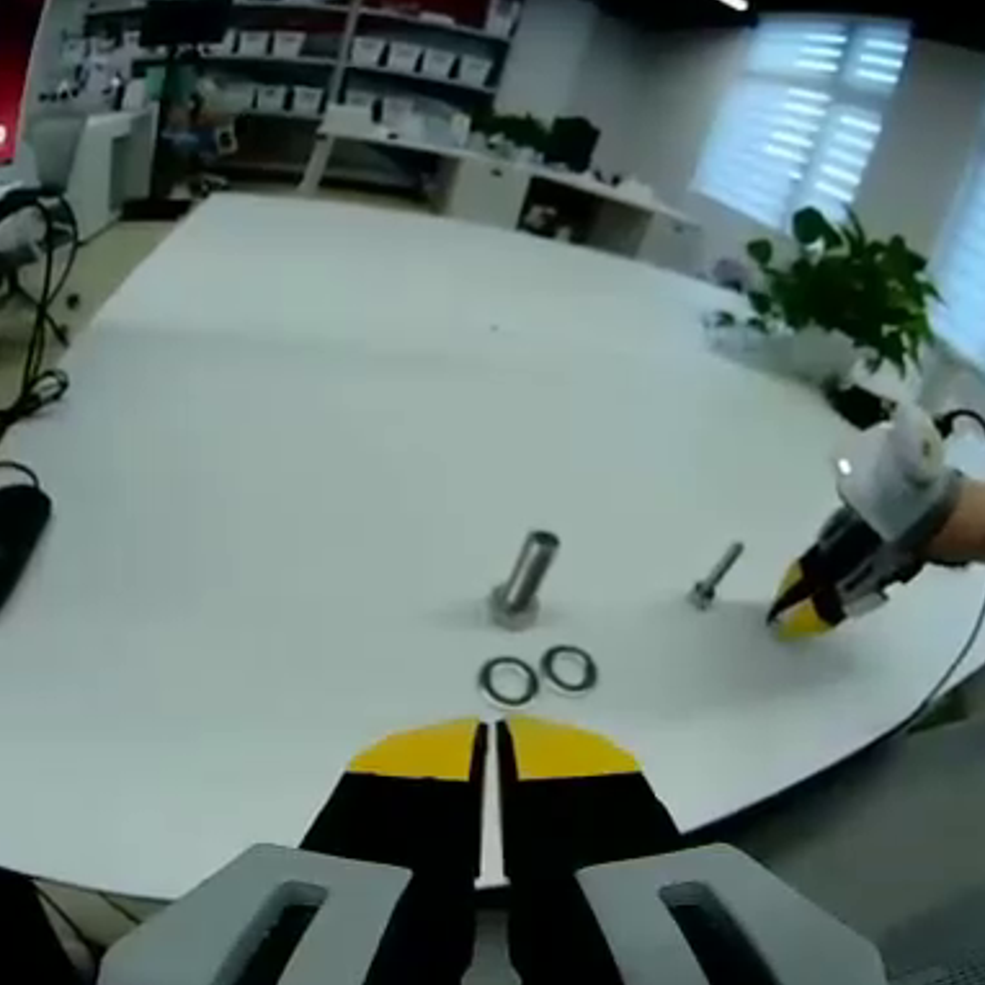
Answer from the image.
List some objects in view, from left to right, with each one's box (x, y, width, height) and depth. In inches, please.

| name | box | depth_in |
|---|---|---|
| white storage bin | [217, 83, 38, 30] | 151.4 |
| white storage bin | [235, 31, 36, 26] | 139.6 |
| white storage bin | [255, 85, 34, 28] | 156.2 |
| white storage bin | [351, 36, 36, 31] | 151.3 |
| white storage bin | [384, 41, 39, 31] | 154.9 |
| green potted plant | [745, 206, 194, 176] | 31.4 |

